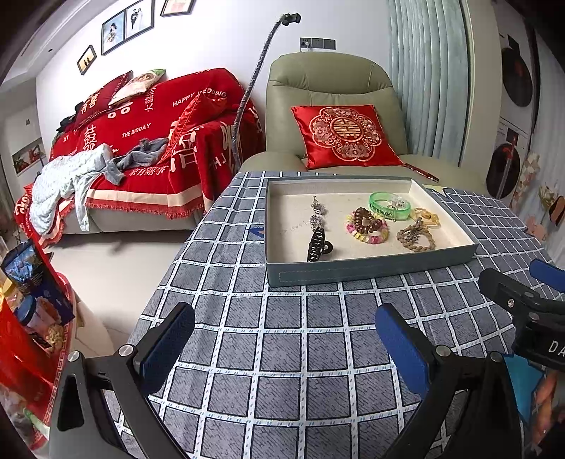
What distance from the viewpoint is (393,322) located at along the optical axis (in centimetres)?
8.0

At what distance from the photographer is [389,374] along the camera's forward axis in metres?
0.144

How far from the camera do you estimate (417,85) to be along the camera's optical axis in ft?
2.779

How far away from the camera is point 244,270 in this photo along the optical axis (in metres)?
0.252

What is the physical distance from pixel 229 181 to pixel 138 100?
1231mm

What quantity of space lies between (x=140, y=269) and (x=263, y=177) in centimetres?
100.0

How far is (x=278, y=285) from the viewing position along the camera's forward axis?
8.93 inches

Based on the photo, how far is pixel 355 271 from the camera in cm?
21.9

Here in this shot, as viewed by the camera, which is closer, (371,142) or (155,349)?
(155,349)

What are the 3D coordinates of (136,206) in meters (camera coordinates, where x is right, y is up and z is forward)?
(-0.734, 0.171, 0.884)

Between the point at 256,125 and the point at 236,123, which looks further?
the point at 256,125

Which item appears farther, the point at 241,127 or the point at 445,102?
the point at 241,127

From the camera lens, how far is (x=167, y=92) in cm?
109.8

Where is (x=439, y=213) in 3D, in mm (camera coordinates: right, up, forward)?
(263, 48, 303)

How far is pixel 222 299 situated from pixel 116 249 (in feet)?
4.676

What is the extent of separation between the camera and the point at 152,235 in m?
1.243

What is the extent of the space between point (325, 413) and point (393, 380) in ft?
0.209

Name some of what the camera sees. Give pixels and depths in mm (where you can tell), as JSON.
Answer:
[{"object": "grey tray", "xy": [371, 272], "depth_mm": 222}, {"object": "green bangle", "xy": [390, 206]}, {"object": "red-draped sofa", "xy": [136, 119], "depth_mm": 1161}, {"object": "beaded bracelet", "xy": [375, 239]}, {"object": "yellow ring charm", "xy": [427, 215]}, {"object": "braided brown bracelet", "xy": [416, 236]}]
